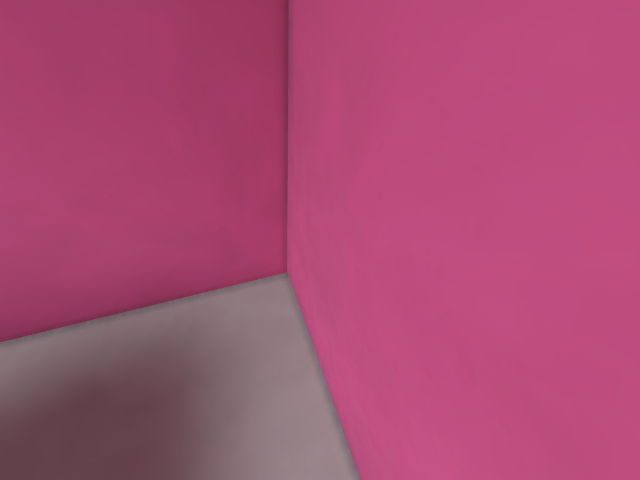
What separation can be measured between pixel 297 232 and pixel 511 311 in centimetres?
87.0

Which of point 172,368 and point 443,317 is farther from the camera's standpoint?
point 172,368

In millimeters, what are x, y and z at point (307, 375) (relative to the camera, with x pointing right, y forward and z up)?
(-56, 1161, -602)

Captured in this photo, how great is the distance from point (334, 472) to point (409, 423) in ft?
2.166

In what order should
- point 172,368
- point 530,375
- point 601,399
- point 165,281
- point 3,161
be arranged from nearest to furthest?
point 601,399
point 530,375
point 3,161
point 172,368
point 165,281

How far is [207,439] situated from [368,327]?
84.8cm

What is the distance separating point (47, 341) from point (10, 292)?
31.1 centimetres

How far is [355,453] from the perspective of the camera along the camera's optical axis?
92.8 cm

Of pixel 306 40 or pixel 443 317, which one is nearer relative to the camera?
pixel 443 317

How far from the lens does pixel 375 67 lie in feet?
1.293

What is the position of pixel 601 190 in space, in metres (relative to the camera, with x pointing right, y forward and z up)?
(0.200, 0.186, 0.035)

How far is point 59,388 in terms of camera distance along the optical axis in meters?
1.042

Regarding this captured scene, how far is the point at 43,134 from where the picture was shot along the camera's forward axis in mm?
682

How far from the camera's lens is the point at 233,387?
110.2 cm

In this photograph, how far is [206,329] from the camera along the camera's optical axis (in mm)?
1256

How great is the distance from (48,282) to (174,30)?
3.392 ft

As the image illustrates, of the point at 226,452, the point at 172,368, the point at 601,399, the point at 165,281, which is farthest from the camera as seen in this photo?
the point at 165,281

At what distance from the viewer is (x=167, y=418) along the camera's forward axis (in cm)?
100.9

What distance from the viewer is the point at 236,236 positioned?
46.50 inches

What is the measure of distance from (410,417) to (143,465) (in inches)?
39.21

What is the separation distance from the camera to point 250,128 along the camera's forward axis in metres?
0.860

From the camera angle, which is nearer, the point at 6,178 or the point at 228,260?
the point at 6,178

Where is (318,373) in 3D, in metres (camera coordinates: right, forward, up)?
(-0.007, 1.170, -0.598)
